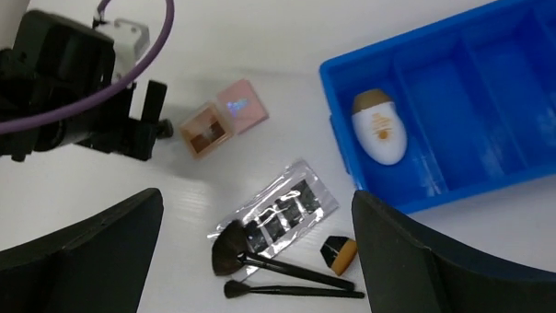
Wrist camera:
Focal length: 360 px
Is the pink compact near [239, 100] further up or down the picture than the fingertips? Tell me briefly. In the picture, the pink compact near [239, 100] appears further up.
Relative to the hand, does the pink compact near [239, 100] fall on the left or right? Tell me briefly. Compared with the jaws, the pink compact near [239, 100] is off to the left.
